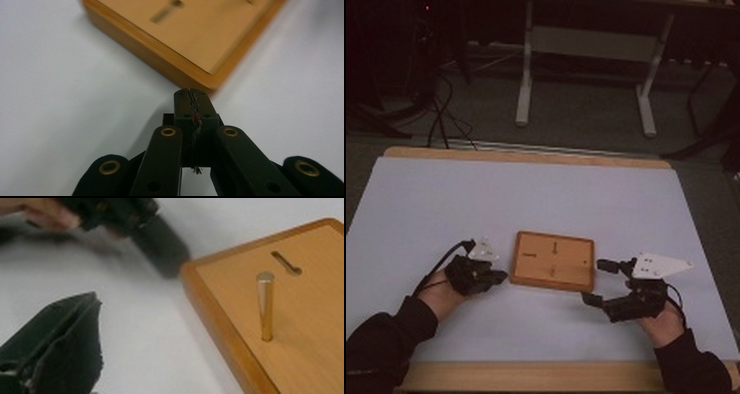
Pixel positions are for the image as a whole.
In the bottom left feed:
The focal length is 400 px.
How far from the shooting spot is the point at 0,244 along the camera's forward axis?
36.8cm

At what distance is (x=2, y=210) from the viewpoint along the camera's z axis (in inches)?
12.37

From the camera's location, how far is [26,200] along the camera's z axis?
291 millimetres

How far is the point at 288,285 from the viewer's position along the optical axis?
24.2cm

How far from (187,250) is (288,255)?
0.085 meters

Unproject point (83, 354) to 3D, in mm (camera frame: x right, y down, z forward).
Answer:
(-19, 12, 86)

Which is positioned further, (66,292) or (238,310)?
(66,292)

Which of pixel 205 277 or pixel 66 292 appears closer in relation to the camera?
pixel 205 277

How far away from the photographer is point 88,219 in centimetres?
26.9

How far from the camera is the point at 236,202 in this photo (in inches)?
14.32

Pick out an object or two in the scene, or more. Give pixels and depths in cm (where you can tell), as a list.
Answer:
- upright brass-coloured metal pin (264, 305)
- flat rectangular wooden board (328, 384): 18.2 cm

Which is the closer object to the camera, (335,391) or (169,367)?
(335,391)

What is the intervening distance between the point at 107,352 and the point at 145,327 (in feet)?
0.096

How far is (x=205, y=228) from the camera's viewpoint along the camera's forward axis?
1.110 feet

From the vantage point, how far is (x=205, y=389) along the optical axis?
212mm

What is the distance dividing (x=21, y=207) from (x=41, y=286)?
0.061 m

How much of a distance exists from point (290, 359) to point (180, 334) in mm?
75

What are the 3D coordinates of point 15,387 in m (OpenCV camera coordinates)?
(-0.025, 0.015, 0.065)
